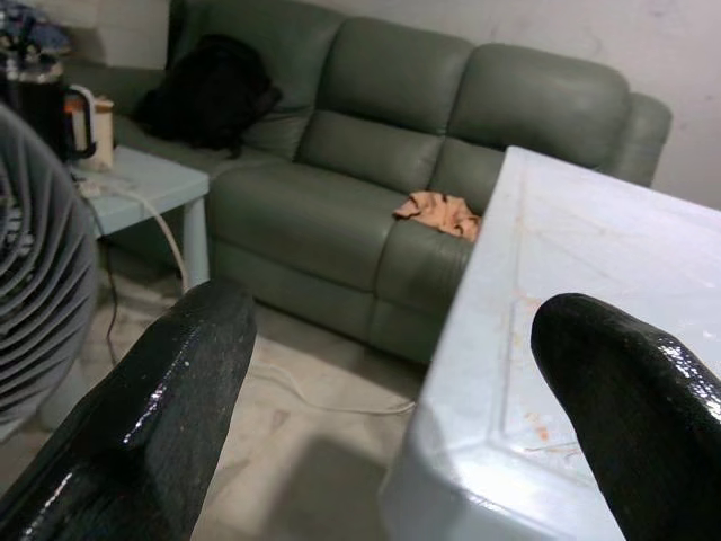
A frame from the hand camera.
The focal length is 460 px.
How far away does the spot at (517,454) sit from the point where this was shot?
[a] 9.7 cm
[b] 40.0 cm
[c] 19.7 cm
c

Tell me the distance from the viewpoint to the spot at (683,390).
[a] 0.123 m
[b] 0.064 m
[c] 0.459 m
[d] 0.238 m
b

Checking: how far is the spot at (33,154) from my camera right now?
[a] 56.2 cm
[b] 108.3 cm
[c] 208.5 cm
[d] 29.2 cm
d

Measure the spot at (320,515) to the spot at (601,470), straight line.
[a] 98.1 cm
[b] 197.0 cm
a

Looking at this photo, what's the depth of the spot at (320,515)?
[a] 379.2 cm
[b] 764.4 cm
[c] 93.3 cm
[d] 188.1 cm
c

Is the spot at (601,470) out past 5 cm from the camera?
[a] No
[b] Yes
b

